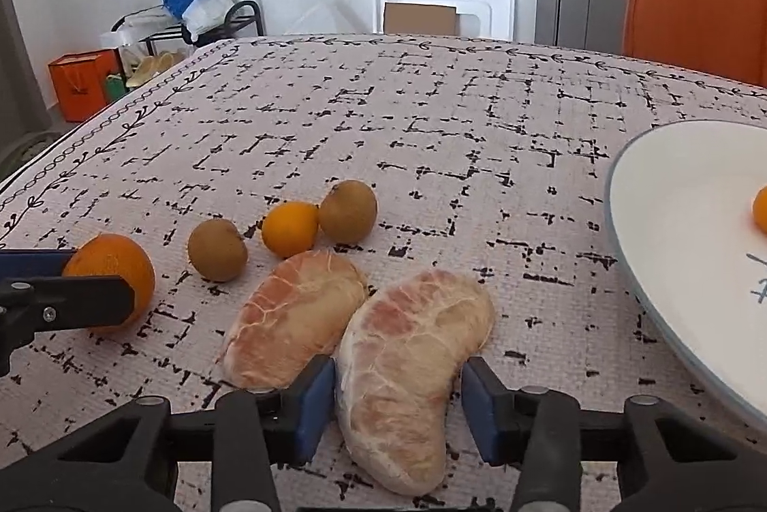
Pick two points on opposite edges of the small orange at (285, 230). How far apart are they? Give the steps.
Real size ≈ 2.5 cm
Endpoints: (261, 230), (317, 230)
Size in pixels = 317 − 261 = 56 px
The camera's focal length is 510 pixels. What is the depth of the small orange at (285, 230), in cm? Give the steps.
Depth = focal length × real size ÷ size in pixels = 510 × 2.5 ÷ 56 = 22.8 cm
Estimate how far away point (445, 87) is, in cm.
34.7
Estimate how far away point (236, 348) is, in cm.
16.4
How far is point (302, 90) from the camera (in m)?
0.363
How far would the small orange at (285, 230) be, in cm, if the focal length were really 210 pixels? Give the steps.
Depth = focal length × real size ÷ size in pixels = 210 × 2.5 ÷ 56 = 9.4 cm
